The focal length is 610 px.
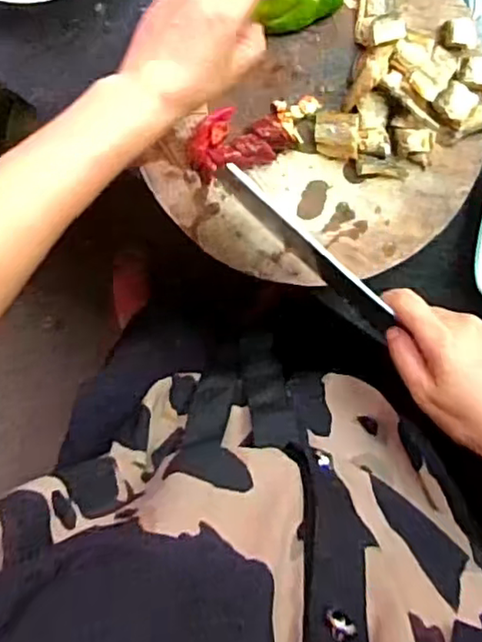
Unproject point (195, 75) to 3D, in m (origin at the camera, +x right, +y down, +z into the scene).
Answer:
(-0.029, -0.158, 0.363)

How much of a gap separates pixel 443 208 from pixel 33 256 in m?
0.34

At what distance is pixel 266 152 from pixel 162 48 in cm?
16.0

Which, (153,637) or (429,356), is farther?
(429,356)

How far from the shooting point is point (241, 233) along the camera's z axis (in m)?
0.53

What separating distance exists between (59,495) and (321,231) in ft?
0.94

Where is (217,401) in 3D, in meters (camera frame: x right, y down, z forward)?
(-0.015, 0.048, 0.495)

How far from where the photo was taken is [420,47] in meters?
0.47

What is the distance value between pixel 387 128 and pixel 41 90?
0.32m

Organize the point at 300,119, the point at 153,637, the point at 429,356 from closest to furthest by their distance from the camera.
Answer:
the point at 153,637
the point at 429,356
the point at 300,119

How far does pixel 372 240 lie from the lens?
526mm

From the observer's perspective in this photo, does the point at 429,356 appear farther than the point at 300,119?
No

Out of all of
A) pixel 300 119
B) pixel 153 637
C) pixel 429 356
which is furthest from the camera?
pixel 300 119

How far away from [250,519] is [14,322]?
3.108 ft

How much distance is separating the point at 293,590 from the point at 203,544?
41 millimetres

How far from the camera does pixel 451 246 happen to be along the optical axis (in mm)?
542

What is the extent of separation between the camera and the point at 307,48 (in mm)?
493

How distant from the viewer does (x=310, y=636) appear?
0.27 m

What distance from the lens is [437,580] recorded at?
31.3 centimetres

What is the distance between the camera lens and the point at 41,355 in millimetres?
1198

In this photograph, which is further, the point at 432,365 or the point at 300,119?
the point at 300,119

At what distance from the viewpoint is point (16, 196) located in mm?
338

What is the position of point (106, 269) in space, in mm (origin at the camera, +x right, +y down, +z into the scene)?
(-264, -125, 1257)
